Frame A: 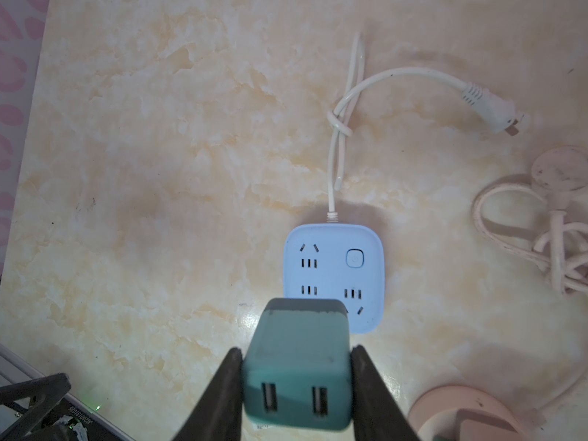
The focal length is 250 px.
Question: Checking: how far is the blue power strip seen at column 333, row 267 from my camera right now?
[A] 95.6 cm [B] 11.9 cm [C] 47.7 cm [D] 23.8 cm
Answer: D

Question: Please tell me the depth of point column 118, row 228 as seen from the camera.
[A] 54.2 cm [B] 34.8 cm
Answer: B

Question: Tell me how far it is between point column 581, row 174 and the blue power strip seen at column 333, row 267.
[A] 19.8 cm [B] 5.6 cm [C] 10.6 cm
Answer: A

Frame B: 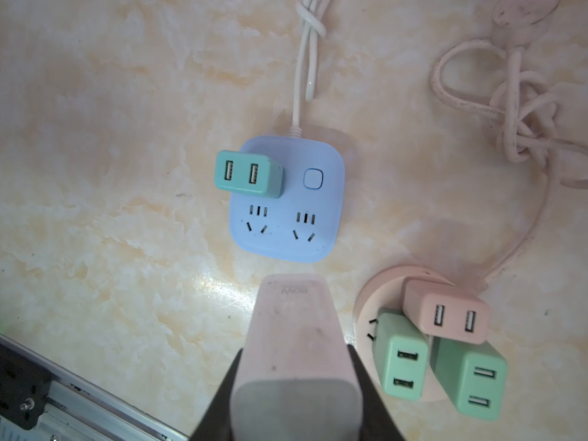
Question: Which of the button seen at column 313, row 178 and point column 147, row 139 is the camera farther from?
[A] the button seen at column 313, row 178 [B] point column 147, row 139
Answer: B

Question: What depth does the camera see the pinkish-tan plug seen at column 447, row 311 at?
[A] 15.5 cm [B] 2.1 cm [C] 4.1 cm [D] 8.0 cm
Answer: A

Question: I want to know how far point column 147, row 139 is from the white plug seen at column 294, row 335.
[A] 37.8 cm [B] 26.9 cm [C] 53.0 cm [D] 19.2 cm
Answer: B

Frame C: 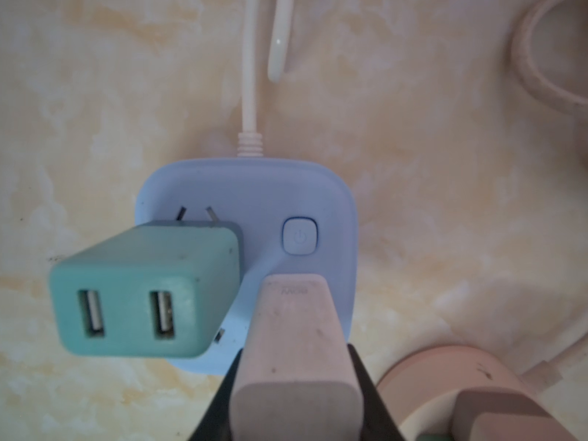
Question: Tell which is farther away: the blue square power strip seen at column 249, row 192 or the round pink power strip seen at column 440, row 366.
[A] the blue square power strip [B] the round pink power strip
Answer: B

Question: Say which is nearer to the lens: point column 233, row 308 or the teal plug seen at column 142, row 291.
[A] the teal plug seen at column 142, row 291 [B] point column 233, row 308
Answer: A

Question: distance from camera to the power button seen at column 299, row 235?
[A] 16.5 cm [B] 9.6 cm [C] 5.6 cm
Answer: B

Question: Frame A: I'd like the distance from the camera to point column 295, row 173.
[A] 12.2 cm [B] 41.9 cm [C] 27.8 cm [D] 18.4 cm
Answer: C

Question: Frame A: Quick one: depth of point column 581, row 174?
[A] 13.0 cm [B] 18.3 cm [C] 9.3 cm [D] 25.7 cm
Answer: B

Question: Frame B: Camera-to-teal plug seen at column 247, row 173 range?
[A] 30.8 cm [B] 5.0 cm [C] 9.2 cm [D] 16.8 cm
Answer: D

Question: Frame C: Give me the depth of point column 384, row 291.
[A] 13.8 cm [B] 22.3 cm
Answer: A

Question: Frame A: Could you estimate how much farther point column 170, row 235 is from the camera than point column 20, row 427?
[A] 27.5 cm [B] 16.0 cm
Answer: B

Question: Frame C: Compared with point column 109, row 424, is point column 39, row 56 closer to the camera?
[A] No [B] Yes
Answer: B

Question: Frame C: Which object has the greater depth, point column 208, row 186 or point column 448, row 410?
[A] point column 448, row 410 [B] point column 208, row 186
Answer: A

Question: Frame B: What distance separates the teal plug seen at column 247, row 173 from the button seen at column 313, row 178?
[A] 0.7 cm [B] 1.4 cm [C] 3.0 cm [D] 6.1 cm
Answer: D

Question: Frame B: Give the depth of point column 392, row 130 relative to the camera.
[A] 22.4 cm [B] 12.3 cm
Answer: A

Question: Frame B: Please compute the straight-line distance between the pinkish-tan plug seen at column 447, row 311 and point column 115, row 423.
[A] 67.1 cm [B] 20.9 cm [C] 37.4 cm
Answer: C

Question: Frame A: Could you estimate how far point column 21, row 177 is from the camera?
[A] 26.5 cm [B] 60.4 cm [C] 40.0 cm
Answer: C

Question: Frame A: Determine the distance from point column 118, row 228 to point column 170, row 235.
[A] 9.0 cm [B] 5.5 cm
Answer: A

